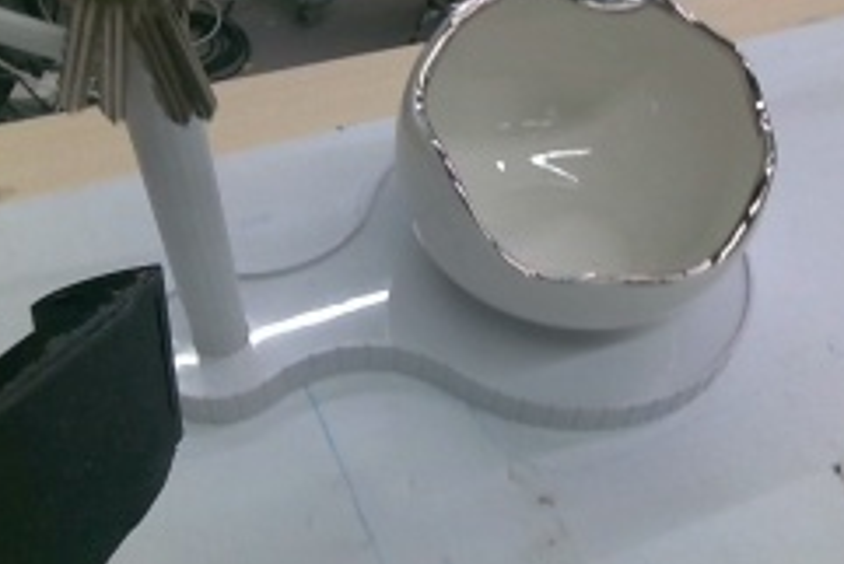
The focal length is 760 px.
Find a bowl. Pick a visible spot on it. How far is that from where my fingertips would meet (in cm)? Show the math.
Where the fingertips would meet: pixel (527, 306), depth: about 11.4 cm
Bowl: pixel (590, 148), depth: about 32.9 cm
Forward = object depth - fingertip depth = 32.9 - 11.4 = 21.5 cm
Right of the fingertips: about 4.6 cm
Down from the fingertips: about -5.4 cm
Straight-line distance = sqrt(forward^2 + right^2 + down^2) = sqrt(21.5^2 + 4.6^2 + (-5.4)^2) = 22.6 cm
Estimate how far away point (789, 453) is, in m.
0.288
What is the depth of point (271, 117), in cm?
41.3
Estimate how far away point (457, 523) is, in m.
0.257
